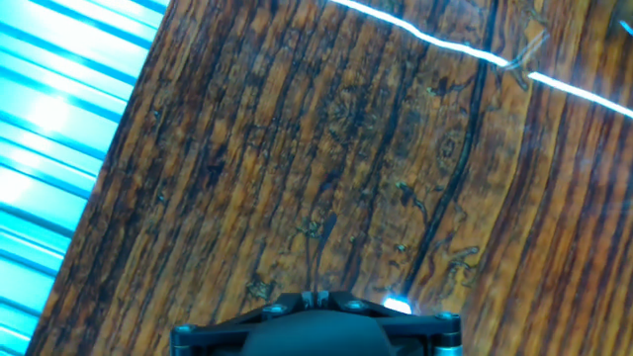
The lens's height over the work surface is 449 mm.
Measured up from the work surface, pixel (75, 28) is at 0 mm.
